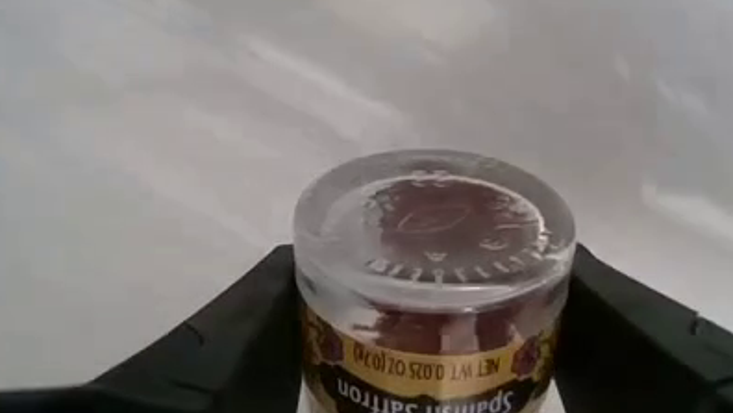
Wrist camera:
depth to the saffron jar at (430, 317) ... 2.9 inches.
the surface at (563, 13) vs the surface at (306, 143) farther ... The surface at (306, 143).
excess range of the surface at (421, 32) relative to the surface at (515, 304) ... 4.1 inches.
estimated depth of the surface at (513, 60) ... 6.9 inches.
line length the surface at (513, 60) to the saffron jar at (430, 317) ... 4.8 inches.
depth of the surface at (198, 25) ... 7.8 inches.
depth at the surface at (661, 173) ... 6.8 inches.
